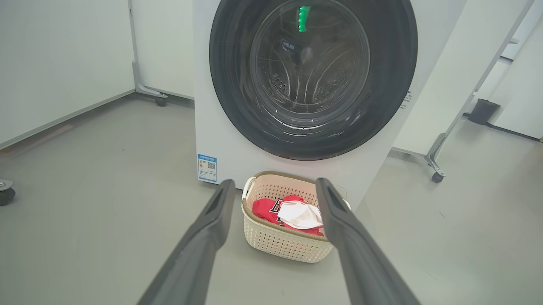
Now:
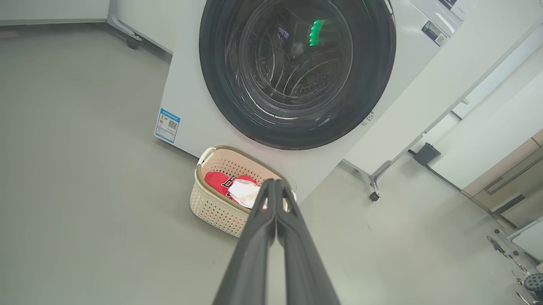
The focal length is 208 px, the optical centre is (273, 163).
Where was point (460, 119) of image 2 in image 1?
[511, 61]
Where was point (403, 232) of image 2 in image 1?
[487, 209]
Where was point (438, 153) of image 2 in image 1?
[496, 106]
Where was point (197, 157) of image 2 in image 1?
[241, 189]
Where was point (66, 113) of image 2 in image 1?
[121, 181]
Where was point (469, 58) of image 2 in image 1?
out of view
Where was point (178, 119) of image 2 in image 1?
[215, 159]
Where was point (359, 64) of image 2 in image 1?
[378, 47]
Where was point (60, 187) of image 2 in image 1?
[129, 251]
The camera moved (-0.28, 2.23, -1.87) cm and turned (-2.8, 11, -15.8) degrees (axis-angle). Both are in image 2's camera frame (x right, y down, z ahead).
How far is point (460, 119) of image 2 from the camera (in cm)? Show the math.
In image 1: (511, 61)
Lens distortion: too large to triangulate
Depth ≈ 258.7 cm
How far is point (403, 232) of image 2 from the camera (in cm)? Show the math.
In image 1: (487, 209)
Lens distortion: too large to triangulate
Depth ≈ 117.8 cm
